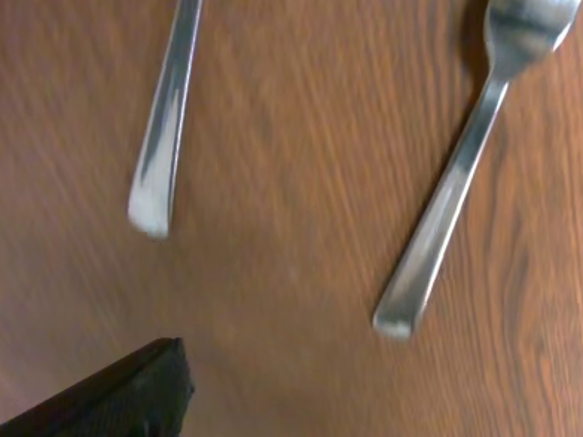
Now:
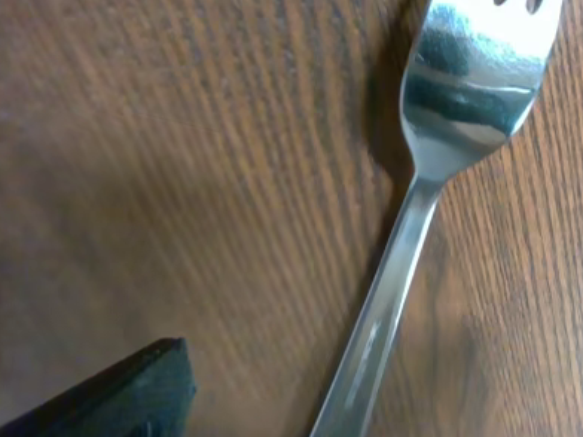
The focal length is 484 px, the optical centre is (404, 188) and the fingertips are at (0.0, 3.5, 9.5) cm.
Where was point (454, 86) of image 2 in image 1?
[522, 7]
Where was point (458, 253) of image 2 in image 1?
[516, 141]
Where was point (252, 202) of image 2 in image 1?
[376, 92]
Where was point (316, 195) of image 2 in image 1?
[420, 89]
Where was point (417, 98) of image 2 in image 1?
[496, 15]
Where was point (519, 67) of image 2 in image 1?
out of view
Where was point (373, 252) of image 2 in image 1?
[454, 135]
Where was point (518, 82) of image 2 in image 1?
[563, 9]
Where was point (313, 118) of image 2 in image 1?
[425, 33]
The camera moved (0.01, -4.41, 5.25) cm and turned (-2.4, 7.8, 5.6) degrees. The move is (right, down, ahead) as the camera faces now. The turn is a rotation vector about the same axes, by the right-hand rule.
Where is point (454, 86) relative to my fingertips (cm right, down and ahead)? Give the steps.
In image 1: (522, 7)
Lens distortion: small
Without the rotation = (522, 7) rotated by (2.4, -7.8, -5.6) degrees = (437, -20)
Disparity in y = -20 - 86 = -106 px
Pixels from centre = -20 - 188 = -208 px
Depth = (focal length × move down - pixels from centre × move ahead) / disparity = (484 × (-4.41) - (-208) × 5.25) / (-106) = (-2134.44 - (-1092)) / (-106) = -1042.44 / (-106) = 9.8 cm
Right of the camera = (x - centre x) × depth / focal length = (454 - 404) × 9.8 / 484 = 1.0 cm
Down from the camera = (y - centre y) × depth / focal length = (86 - 188) × 9.8 / 484 = -2.1 cm
From the fingertips = (right, down, depth) - fingertips = (1.0, -2.1, 9.8) - (0.0, 3.5, 9.5) = (1.0, -5.6, 0.3) cm
Between the fingers? no
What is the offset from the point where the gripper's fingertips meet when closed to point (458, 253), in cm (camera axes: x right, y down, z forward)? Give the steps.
In image 1: (516, 141)
Lens distortion: small
Without the rotation = (516, 141) rotated by (2.4, -7.8, -5.6) degrees = (443, 114)
Disparity in y = 114 - 253 = -139 px
Pixels from centre = 114 - 188 = -74 px
Depth = (focal length × move down - pixels from centre × move ahead) / disparity = (484 × (-4.41) - (-74) × 5.25) / (-139) = (-2134.44 - (-388.5)) / (-139) = -1745.94 / (-139) = 12.6 cm
Right of the camera = (x - centre x) × depth / focal length = (458 - 404) × 12.6 / 484 = 1.4 cm
Down from the camera = (y - centre y) × depth / focal length = (253 - 188) × 12.6 / 484 = 1.7 cm
From the fingertips = (right, down, depth) - fingertips = (1.4, 1.7, 12.6) - (0.0, 3.5, 9.5) = (1.4, -1.8, 3.1) cm
Between the fingers? no
